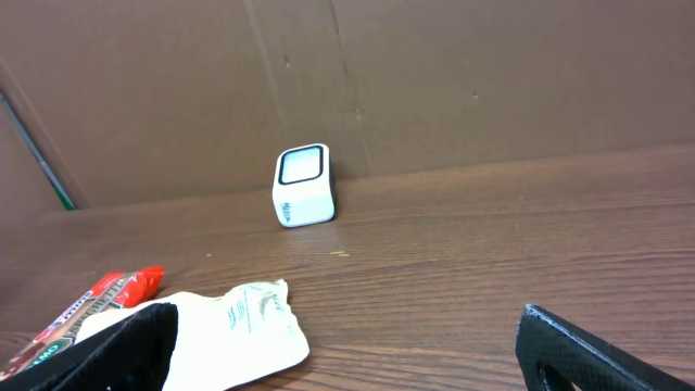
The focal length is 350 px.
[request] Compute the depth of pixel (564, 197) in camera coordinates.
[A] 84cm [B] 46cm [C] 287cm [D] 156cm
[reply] B
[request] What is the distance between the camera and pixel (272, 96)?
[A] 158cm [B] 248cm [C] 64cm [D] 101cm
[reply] C
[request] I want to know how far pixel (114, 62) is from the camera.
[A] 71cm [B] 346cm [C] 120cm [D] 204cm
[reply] A
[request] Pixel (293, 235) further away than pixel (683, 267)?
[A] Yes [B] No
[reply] A
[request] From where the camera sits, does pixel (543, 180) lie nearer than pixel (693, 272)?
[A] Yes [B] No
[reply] B
